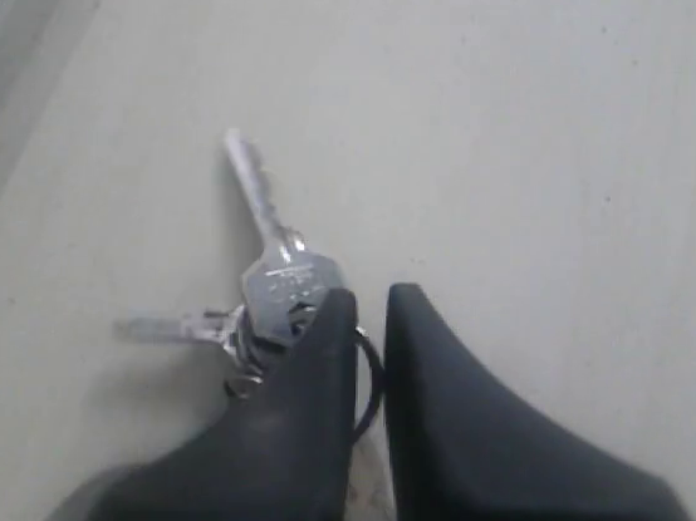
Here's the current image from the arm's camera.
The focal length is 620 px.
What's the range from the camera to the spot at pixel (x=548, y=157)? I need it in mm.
Roughly 150 millimetres.
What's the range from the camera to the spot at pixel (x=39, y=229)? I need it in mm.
Around 150 millimetres.
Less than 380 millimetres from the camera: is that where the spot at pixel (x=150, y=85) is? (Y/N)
Y
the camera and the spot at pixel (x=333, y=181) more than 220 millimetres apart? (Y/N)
N
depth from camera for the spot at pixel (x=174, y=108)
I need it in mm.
The spot at pixel (x=174, y=108) sits about 154 millimetres away.
